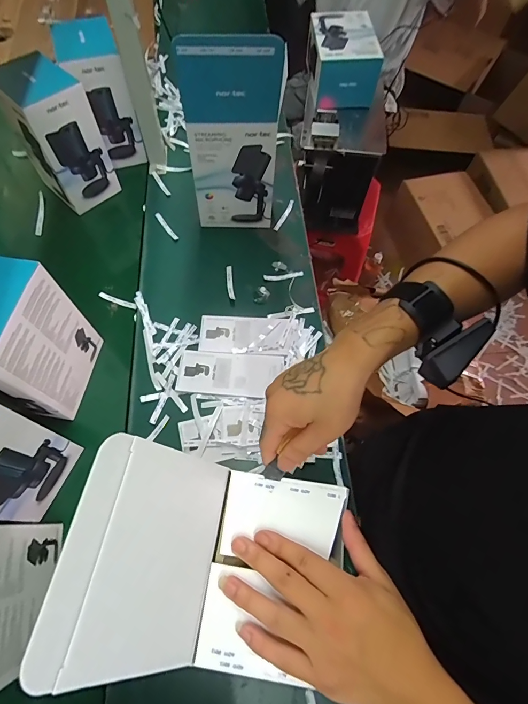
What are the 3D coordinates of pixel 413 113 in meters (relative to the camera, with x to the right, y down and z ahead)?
(0.736, -1.184, 1.782)

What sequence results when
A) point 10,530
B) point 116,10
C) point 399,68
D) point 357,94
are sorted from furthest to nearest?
point 399,68 > point 357,94 > point 116,10 > point 10,530

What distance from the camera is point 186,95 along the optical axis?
1.682ft

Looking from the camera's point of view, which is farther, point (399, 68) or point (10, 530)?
point (399, 68)

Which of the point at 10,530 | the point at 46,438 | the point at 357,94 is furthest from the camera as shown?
the point at 357,94

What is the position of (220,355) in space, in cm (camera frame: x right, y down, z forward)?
(-7.9, 0.4, 64.5)

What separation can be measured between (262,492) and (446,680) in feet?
0.59

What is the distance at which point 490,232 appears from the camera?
330 mm

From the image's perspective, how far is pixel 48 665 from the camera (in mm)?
208

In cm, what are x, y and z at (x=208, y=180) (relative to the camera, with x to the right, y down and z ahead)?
(-10.6, -32.1, 66.3)

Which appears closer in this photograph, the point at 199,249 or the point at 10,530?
the point at 10,530

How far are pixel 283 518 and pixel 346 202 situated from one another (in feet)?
3.20

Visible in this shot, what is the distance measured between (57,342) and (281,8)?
4.586ft

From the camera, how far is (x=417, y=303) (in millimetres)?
315

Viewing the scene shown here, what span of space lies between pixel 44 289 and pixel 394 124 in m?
1.45

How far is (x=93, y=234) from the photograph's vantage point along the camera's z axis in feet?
2.77

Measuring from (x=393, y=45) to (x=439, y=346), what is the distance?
129.0 centimetres

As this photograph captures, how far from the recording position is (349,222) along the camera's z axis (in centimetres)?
109.7

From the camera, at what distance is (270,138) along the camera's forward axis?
59.4 cm

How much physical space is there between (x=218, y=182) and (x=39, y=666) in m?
0.68

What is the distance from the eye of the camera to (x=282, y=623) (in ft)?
0.93

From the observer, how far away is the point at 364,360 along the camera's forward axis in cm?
30.8

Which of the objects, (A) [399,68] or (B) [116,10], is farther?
(A) [399,68]
